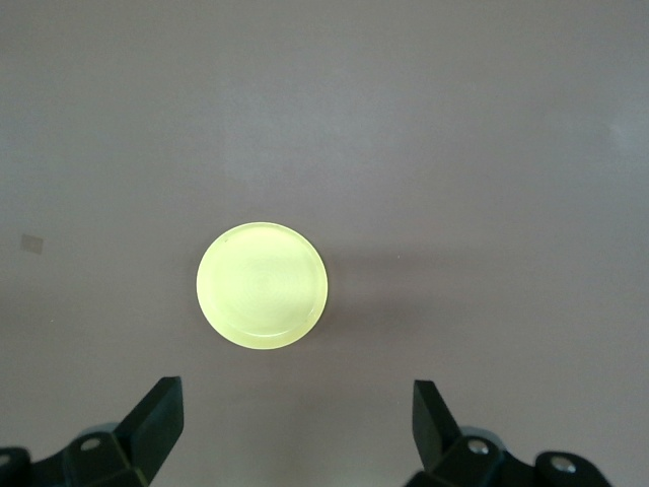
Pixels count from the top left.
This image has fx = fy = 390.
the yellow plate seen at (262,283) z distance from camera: 0.573 m
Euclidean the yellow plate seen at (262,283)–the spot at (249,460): 0.286 m
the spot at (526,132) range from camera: 0.550 m
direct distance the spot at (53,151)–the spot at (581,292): 0.792 m
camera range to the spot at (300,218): 0.562 m
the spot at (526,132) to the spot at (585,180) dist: 0.113 m
